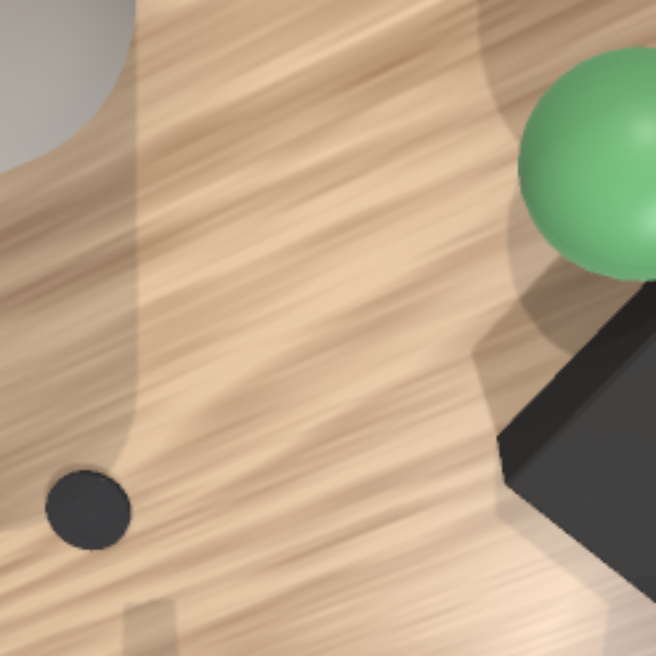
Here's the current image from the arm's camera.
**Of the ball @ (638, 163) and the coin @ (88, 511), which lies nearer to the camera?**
The nearer one is the ball.

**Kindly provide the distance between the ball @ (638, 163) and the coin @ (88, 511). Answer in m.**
That's roughly 0.140 metres.

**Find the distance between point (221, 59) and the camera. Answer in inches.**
Somewhere near 6.9 inches.

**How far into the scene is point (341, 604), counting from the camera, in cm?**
Estimated at 21.6 centimetres.

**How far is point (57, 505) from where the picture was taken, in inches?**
Depth: 8.3 inches.

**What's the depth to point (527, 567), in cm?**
It's 20.8 centimetres away.

